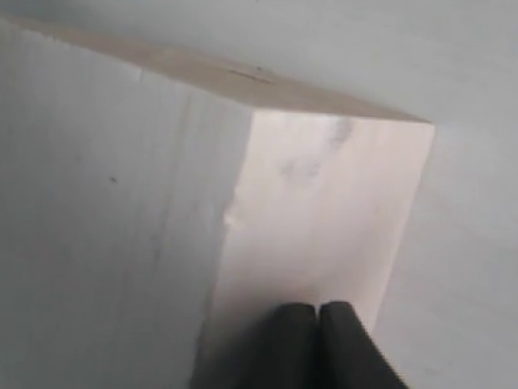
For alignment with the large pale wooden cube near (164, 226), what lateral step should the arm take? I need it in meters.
Left by 0.027 meters

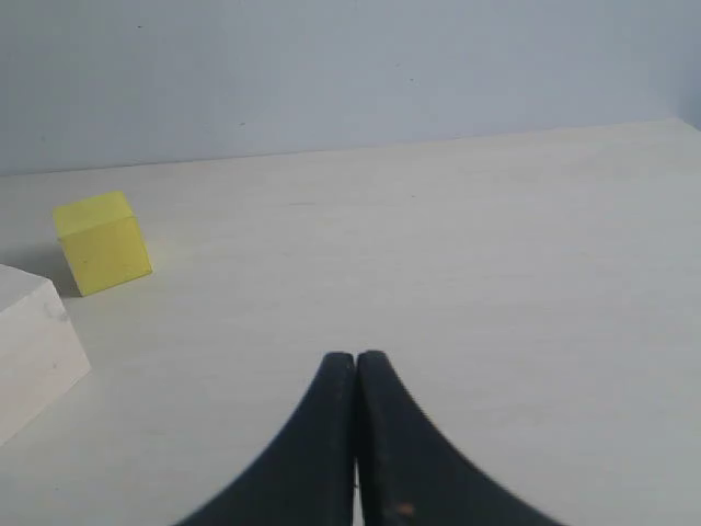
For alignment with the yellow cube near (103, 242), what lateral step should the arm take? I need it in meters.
Left by 0.202 meters

